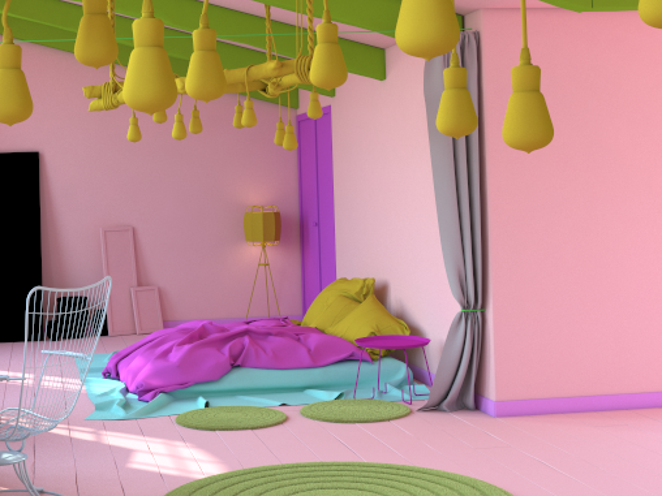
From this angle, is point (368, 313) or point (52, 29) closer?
point (368, 313)

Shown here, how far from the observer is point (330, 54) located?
3031 mm

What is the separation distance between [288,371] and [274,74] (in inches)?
123

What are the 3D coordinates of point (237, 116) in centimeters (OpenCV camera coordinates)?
(-69, -98, 856)

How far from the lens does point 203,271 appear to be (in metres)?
14.0

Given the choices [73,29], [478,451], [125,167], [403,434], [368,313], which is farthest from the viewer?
[125,167]

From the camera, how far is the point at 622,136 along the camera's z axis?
8685 mm

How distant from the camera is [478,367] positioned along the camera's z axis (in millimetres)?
8788

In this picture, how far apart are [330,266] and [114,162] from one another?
2946 millimetres

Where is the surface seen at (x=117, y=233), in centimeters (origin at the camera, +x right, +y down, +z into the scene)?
(-254, -17, 1364)

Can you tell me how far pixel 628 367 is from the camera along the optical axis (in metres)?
8.77

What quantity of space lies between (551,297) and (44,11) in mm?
6104

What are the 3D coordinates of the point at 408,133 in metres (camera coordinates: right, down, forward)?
(0.67, -1.00, 10.10)

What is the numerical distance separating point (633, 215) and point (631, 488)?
2.73 metres

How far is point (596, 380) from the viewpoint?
8.71 metres

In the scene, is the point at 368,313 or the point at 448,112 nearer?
the point at 448,112

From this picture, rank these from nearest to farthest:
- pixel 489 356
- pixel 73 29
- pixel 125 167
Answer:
1. pixel 489 356
2. pixel 73 29
3. pixel 125 167

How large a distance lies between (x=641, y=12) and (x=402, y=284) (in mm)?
8511

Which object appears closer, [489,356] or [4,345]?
[489,356]

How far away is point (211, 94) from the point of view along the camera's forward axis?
8.94 ft

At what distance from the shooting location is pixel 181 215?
13917mm

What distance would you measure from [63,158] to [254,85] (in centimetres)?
561

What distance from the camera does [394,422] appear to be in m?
8.36
